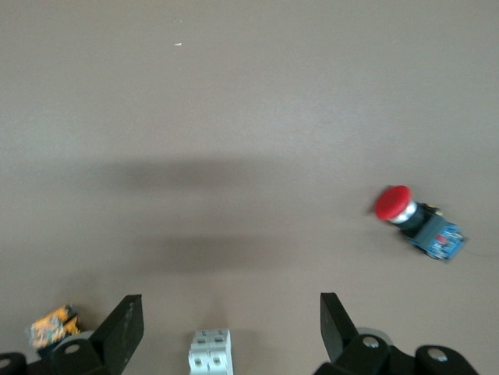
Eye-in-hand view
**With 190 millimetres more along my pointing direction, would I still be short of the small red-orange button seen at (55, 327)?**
nope

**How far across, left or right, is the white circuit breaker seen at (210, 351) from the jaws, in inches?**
left by 1.0 inches

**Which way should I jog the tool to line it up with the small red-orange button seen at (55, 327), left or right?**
left

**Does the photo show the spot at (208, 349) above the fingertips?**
nope

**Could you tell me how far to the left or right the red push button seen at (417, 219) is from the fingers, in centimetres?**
right by 16.2 centimetres

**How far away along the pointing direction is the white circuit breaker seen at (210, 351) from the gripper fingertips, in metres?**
0.106 metres

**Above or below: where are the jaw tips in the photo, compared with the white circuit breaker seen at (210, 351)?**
above

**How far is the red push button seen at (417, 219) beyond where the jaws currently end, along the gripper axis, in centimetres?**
10.9 centimetres

